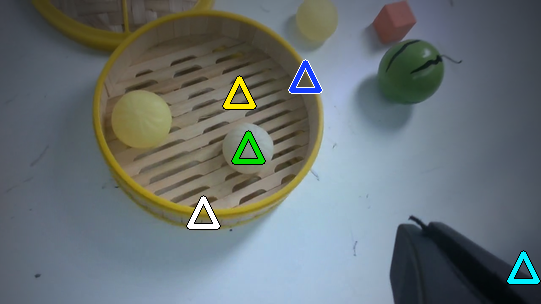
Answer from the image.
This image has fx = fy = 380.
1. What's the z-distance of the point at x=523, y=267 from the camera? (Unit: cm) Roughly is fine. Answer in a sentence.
The camera sees the point at x=523, y=267 at a depth of 46 centimetres.
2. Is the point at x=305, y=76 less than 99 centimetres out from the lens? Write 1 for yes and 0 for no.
1
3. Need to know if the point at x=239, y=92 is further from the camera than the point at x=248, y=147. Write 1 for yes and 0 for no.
1
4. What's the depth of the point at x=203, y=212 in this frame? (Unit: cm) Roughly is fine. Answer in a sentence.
The distance between the camera and the point at x=203, y=212 comes out to 33 centimetres.
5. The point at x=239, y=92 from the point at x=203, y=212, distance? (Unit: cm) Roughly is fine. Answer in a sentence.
The point at x=203, y=212 lies at a distance from the point at x=239, y=92 of about 16 centimetres.
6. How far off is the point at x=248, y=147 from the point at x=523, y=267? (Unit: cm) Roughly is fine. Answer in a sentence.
Going straight from the point at x=523, y=267 to the point at x=248, y=147 covers 37 centimetres.
